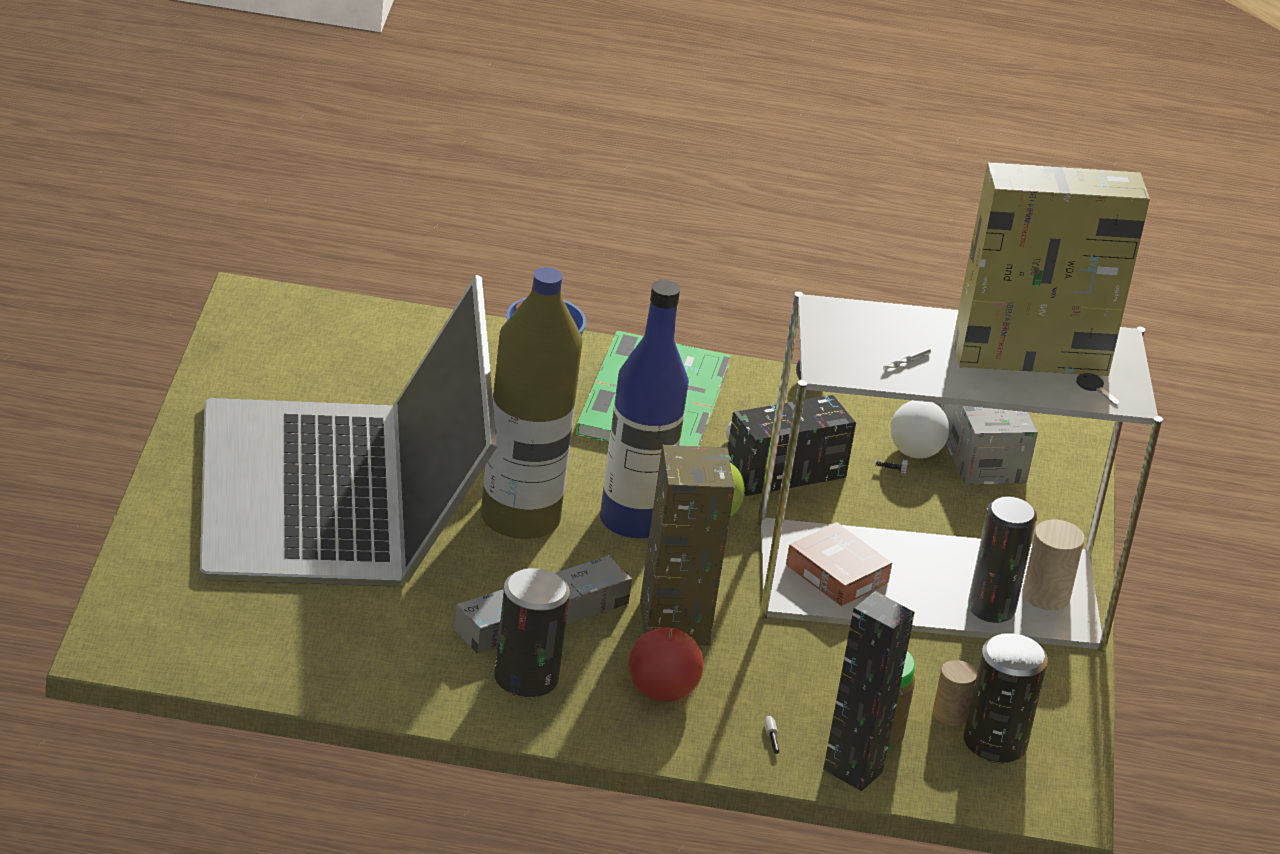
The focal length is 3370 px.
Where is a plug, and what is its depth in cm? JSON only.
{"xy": [772, 733], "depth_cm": 340.8}
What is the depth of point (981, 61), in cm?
606.5
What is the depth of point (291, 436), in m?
3.726
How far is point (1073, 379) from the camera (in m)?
3.466
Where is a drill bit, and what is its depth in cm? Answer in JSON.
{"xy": [908, 359], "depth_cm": 345.4}
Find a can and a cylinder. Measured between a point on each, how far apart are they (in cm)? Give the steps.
Can: pixel (1002, 559), depth ≈ 354.7 cm
Cylinder: pixel (1053, 564), depth ≈ 359.4 cm
Offset across the image ≈ 6.0 cm
Depth offset = 359.4 - 354.7 = 4.7 cm
Straight-line distance = sqrt(offset across the image^2 + depth offset^2) = sqrt(6.0^2 + 4.7^2) = 7.6 cm
